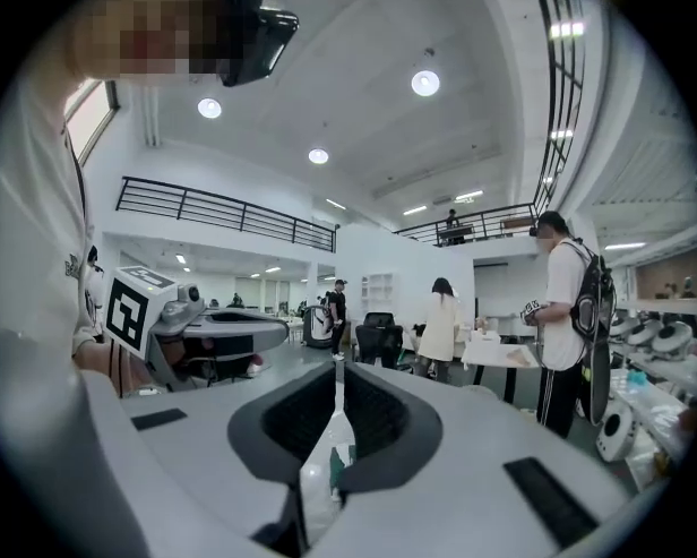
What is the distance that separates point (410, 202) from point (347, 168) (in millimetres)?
3364

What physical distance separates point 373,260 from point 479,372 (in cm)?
329.6

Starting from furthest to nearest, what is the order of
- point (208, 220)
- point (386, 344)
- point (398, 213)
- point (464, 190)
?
point (398, 213) > point (464, 190) > point (208, 220) > point (386, 344)

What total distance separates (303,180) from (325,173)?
1.018 metres

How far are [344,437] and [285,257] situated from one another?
4388mm

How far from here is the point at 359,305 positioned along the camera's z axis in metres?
4.510

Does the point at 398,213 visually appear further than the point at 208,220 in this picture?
Yes

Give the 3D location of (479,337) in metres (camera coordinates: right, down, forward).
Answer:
(1.225, 0.548, 1.330)

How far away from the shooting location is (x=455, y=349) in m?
2.870

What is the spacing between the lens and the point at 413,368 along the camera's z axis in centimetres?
255.5

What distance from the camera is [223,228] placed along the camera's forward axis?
3342mm

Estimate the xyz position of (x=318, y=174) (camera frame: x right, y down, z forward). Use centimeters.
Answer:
(-105.8, -373.2, 550.0)

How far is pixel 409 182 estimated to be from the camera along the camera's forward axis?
19.389ft

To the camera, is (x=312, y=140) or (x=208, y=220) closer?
(x=208, y=220)

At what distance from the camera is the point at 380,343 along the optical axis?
2025 millimetres

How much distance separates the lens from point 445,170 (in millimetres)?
4937

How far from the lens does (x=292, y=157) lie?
4732 mm
